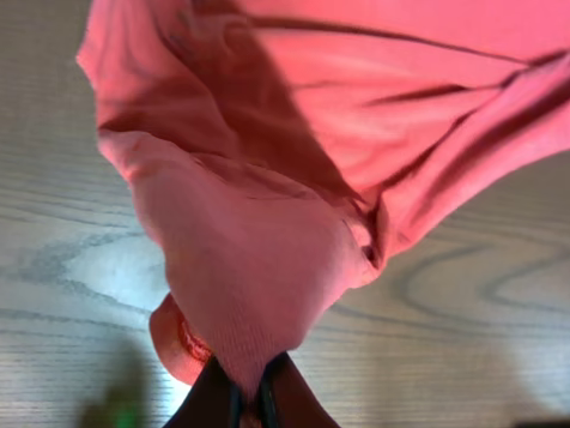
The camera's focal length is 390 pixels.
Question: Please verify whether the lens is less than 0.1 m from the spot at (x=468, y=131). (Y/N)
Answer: N

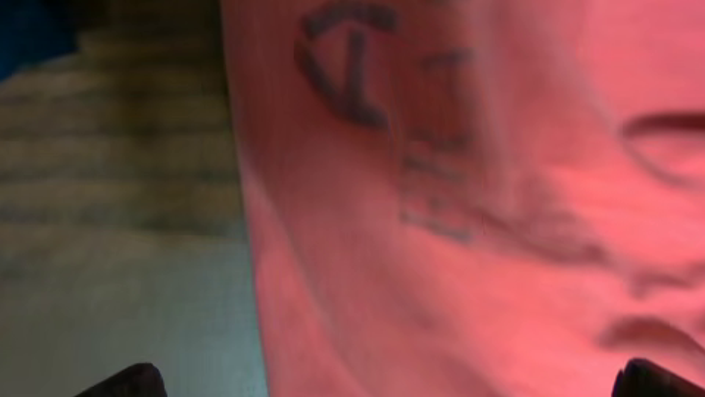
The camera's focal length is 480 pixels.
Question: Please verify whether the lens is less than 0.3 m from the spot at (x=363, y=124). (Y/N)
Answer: Y

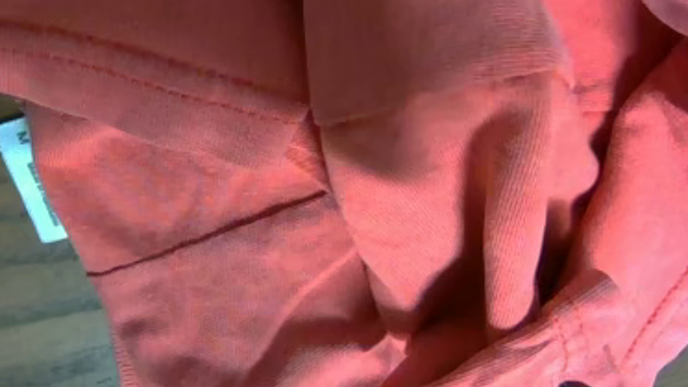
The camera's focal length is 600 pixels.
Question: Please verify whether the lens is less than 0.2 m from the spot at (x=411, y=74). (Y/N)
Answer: Y

